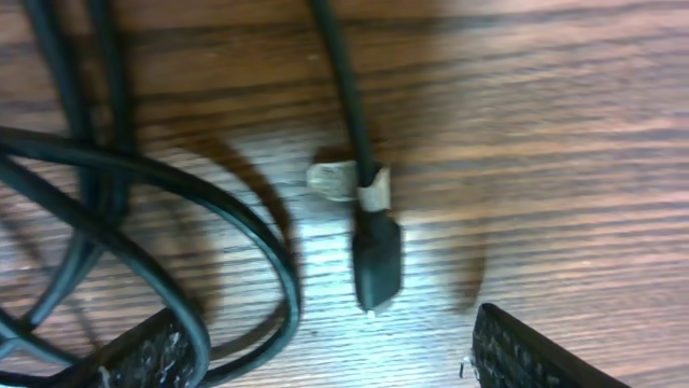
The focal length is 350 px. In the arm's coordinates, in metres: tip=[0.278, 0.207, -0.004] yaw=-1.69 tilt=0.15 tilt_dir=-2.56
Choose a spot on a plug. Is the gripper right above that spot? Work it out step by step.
Plug: at (376, 259)
Going straight down, the gripper lands at: (339, 308)
Error right in the picture: about 0.007 m
Error up in the picture: about 0.023 m
Picture right, in the arm's axes = (cos(yaw), sin(yaw)) = (cos(-1.69), sin(-1.69)) = (-0.119, -0.993)
Picture up, in the arm's axes = (-sin(yaw), cos(yaw)) = (0.993, -0.119)
Move = error right * picture right + error up * picture up = 0.007 * (-0.119, -0.993) + 0.023 * (0.993, -0.119) = (0.022, -0.010) m
New position = tip + move = (0.278, 0.207) + (0.022, -0.010) = (0.300, 0.197) m
Distance to move = sqrt(0.022^2 + (-0.010)^2) = 0.024 m
Lined up (within 0.02 m)? 0.024 >= 0.02, so no
